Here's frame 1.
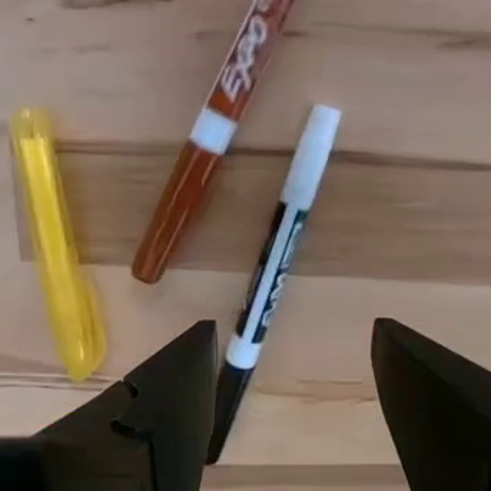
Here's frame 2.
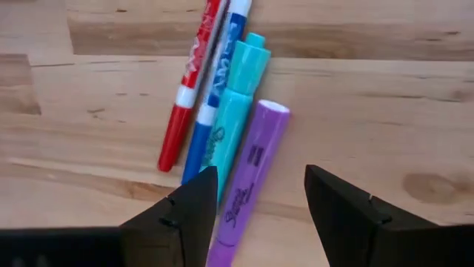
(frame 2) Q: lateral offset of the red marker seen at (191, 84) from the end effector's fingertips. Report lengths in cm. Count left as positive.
4

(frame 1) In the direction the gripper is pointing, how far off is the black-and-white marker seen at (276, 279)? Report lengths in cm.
5

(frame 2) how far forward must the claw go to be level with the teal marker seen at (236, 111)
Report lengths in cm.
3

